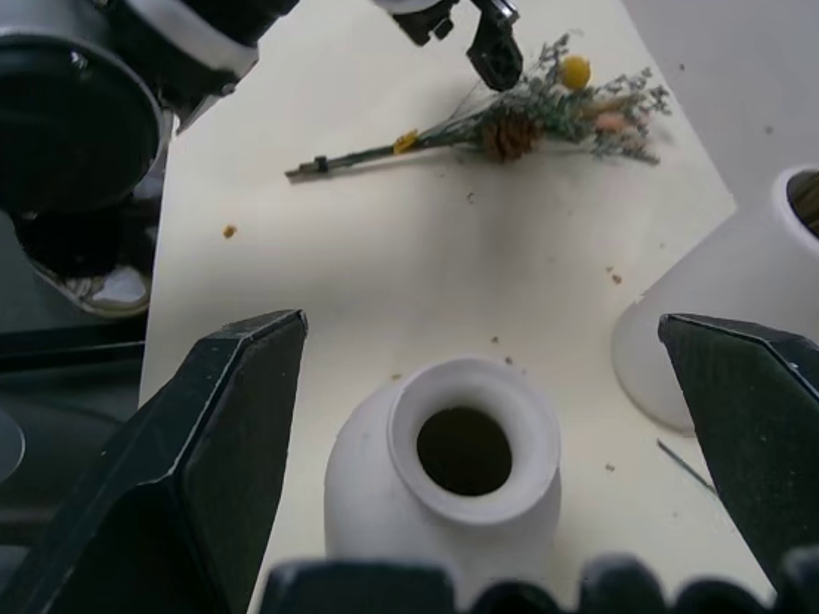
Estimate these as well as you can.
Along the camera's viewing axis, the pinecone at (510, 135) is 385 millimetres out.
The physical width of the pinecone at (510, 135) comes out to 37 millimetres.
